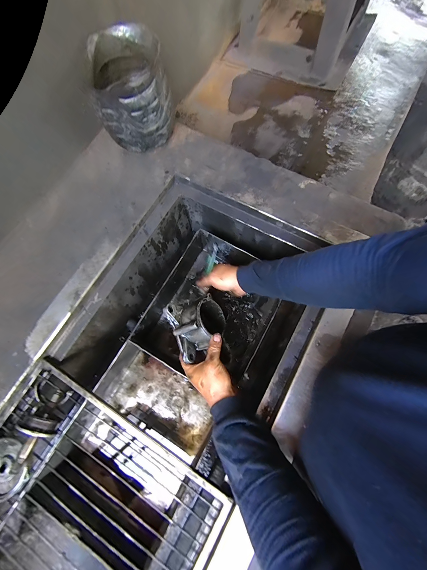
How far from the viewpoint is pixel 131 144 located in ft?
1.755

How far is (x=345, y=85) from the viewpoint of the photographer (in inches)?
29.86

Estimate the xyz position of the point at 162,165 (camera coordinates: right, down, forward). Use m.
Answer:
(-0.124, -0.290, 0.555)

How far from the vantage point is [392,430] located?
0.677ft

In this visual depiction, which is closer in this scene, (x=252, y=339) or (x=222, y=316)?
(x=222, y=316)

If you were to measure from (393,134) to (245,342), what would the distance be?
2.606ft

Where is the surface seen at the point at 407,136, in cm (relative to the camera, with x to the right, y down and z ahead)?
(94.7, -72.4, 111.4)

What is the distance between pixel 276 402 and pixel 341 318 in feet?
0.651

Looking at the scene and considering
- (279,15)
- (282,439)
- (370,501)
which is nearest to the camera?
(370,501)

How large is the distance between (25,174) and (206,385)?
1.955 feet

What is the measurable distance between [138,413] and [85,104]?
2.515 feet

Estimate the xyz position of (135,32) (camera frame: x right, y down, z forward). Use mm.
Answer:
(-155, -502, 454)

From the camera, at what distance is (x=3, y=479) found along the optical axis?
388 mm

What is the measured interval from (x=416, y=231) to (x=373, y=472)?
0.869 feet

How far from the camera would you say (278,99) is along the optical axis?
778mm

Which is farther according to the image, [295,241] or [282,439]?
[295,241]

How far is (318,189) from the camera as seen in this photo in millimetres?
511

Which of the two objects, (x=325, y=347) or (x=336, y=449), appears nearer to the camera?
(x=336, y=449)

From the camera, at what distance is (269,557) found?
251 millimetres

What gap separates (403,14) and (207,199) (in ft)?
3.605

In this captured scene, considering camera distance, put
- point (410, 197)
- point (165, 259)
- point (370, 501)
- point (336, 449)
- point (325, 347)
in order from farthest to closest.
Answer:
point (410, 197), point (165, 259), point (325, 347), point (336, 449), point (370, 501)

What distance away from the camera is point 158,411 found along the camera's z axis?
580 mm

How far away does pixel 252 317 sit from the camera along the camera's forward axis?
627 mm
